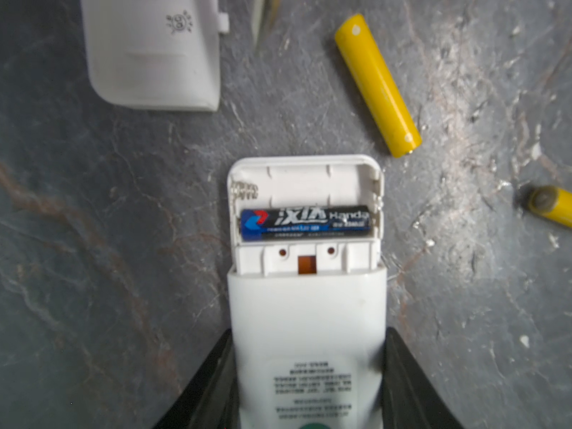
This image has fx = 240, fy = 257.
Point x=272, y=374 and point x=39, y=301: which one is nearer to the camera?
(A) point x=272, y=374
(B) point x=39, y=301
A

Give me the range from the camera to the white remote control at x=306, y=308.
(A) 36 mm
(B) 78 mm
B

Verify: point x=32, y=409 has smaller depth from the camera than point x=48, y=28.
(A) No
(B) Yes
A

I need the actual distance from point x=58, y=337 to the white remote control at x=306, y=308, not the on-screen one.
(A) 27 mm
(B) 109 mm
(C) 54 mm
B

From where this photo was taken, how far away is point x=58, y=337?
(A) 113 mm
(B) 54 mm
A

How far would I have to move to get from point x=554, y=59 to point x=48, y=28 in a straight line?
(A) 176 mm
(B) 64 mm
(C) 106 mm
A

Tell me how far into the scene point x=554, y=59 sits, measured from the camera.
(A) 36 mm
(B) 72 mm
B

Checking: how far is point x=564, y=361 from my camera right now?
(A) 173 mm
(B) 46 mm
(C) 89 mm
C

